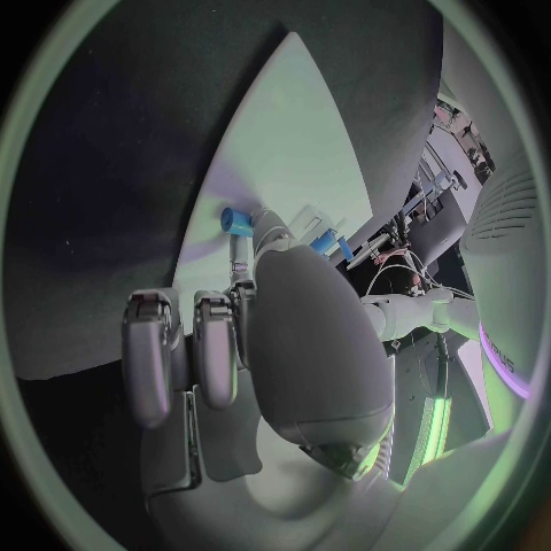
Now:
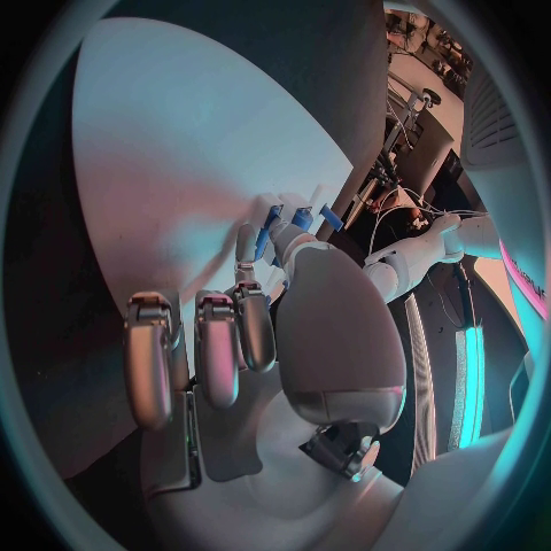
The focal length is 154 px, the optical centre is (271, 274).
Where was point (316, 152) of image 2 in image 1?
[352, 192]
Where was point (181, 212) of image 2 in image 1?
[268, 188]
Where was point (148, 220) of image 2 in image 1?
[250, 179]
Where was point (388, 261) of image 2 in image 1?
[381, 306]
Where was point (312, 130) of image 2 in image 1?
[356, 177]
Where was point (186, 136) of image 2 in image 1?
[296, 144]
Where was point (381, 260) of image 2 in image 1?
[375, 303]
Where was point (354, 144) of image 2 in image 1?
[379, 197]
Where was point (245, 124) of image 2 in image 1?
[324, 156]
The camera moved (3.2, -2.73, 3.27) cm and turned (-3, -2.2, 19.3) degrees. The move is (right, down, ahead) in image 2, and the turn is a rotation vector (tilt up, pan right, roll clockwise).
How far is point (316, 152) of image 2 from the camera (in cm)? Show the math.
In image 1: (352, 192)
Lens distortion: too large to triangulate
Estimated depth ≈ 13.7 cm
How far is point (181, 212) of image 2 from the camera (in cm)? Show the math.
In image 1: (268, 188)
Lens distortion: too large to triangulate
Estimated depth ≈ 7.3 cm
